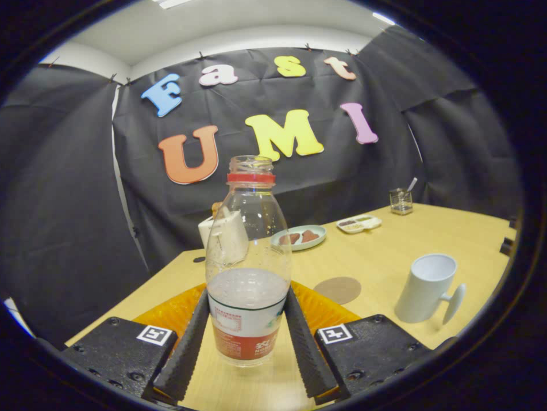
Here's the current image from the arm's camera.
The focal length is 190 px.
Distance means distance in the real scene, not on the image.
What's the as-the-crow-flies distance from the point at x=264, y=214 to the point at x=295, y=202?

76.9 cm.

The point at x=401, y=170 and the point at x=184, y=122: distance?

128.5 cm.

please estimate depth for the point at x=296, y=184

87.4 cm.

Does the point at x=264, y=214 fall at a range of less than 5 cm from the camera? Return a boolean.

False

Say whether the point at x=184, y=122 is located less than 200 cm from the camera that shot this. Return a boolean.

True

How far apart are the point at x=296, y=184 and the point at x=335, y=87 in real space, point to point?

78.6 cm.

